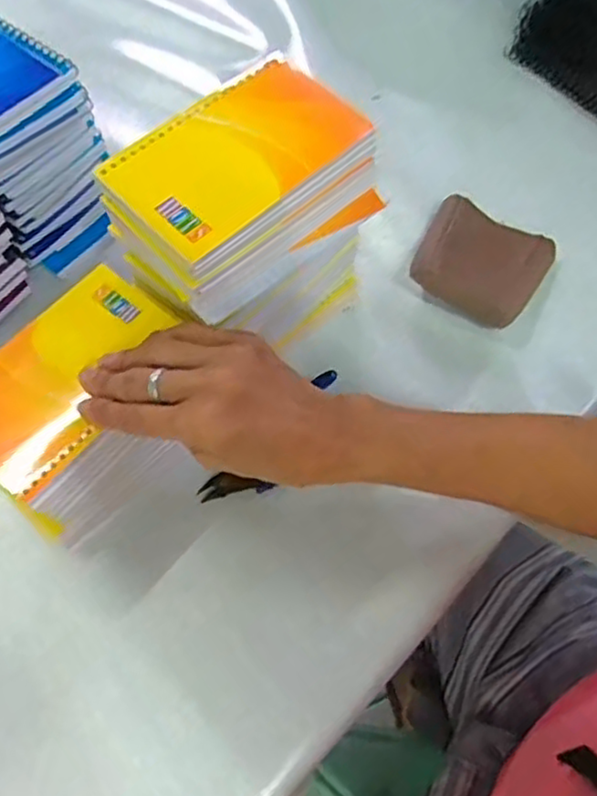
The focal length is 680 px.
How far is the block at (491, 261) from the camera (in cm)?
48.2
